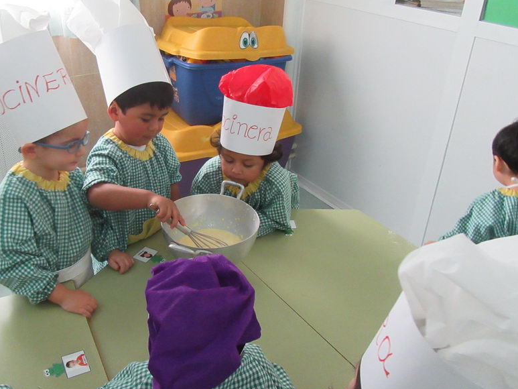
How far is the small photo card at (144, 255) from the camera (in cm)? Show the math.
Edge pixels: (133, 257), (157, 250)
Real size ≈ 5.9 cm
Size in pixels = √((157 − 133)² + (257 − 250)²) = 25 px
Focal length ≈ 480 px
Distance from the camera = focal length × real size ÷ size in pixels = 480 × 5.9 ÷ 25 = 113.3 cm
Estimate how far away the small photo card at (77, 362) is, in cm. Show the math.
Edge pixels: (64, 367), (87, 360)
Real size ≈ 4.3 cm
Size in pixels = √((87 − 64)² + (367 − 360)²) = 24 px
Distance from the camera = focal length × real size ÷ size in pixels = 480 × 4.3 ÷ 24 = 86.0 cm
